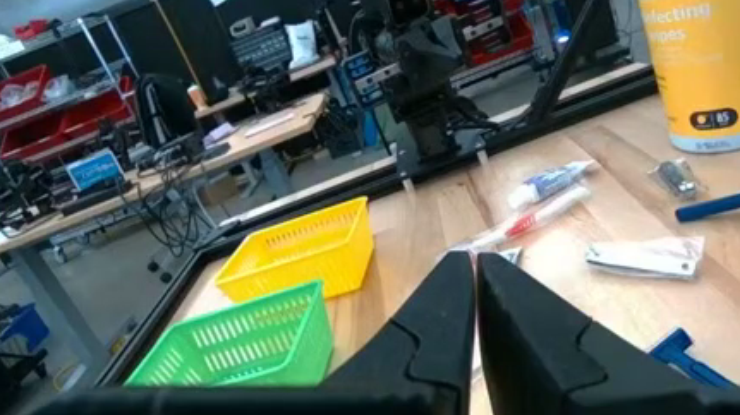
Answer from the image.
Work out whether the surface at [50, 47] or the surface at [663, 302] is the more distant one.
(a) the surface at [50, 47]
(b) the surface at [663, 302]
(a) the surface at [50, 47]
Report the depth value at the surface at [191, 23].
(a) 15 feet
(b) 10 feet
(a) 15 feet
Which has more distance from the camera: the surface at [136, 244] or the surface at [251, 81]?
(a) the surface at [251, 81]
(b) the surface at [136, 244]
(b) the surface at [136, 244]
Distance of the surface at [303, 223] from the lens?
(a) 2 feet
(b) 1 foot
(a) 2 feet
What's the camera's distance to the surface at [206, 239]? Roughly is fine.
3 feet
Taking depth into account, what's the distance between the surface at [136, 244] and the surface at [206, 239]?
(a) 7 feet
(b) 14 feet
(b) 14 feet
